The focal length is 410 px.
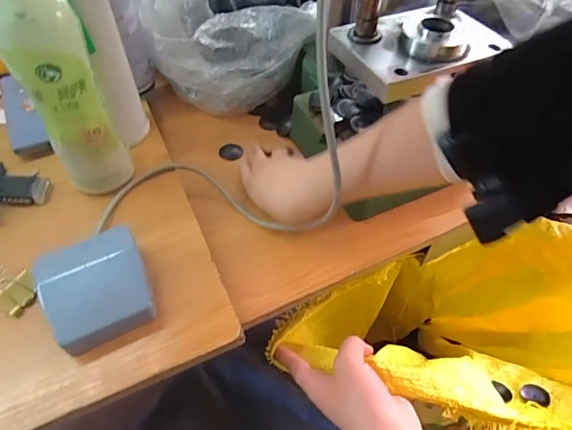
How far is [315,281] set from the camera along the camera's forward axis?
15.02 inches

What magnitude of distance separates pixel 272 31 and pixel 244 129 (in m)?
0.12

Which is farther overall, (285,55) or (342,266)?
(285,55)

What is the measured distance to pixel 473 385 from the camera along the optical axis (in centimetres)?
35.6

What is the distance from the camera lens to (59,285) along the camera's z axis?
315 mm

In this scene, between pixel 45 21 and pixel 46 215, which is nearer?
pixel 45 21

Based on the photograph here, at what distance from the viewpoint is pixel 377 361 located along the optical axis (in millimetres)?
327

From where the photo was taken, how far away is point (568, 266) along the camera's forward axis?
530 millimetres

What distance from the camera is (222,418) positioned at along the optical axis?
1.878 ft

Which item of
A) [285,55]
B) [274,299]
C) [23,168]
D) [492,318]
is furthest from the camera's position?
[492,318]

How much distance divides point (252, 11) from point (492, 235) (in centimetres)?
38.3

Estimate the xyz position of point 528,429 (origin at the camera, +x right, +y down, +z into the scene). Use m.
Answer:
(0.191, 0.169, 0.320)

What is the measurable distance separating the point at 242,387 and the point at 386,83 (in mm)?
466

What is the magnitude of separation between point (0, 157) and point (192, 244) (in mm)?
262

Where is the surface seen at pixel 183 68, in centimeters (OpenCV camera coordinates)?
(-11.9, -17.0, 47.2)

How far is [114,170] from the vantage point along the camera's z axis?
0.40 meters

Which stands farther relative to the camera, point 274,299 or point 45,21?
point 274,299

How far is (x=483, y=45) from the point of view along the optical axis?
1.213ft

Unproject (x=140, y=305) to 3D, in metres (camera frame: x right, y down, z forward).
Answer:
(-0.113, 0.070, 0.317)

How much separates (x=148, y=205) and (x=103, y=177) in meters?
0.05

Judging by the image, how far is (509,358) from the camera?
1.908 ft

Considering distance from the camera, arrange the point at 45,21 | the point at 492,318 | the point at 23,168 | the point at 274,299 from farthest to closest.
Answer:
the point at 492,318, the point at 23,168, the point at 274,299, the point at 45,21

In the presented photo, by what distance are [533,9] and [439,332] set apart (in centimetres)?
47.9
